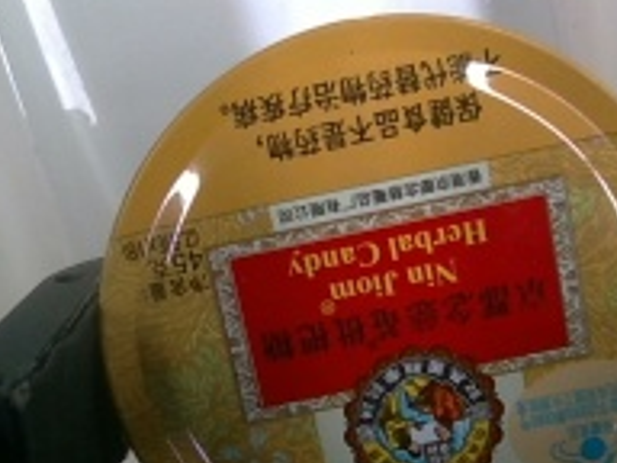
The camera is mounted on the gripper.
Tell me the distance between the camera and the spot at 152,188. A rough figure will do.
76mm, roughly.

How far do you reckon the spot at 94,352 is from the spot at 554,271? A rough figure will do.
approx 53mm

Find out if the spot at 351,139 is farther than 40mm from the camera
yes

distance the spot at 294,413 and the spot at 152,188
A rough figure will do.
Approximately 30mm.

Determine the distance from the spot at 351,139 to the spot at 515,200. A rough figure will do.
I get 19mm.

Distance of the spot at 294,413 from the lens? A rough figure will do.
Roughly 79mm.

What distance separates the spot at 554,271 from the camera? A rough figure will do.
Its depth is about 77mm.

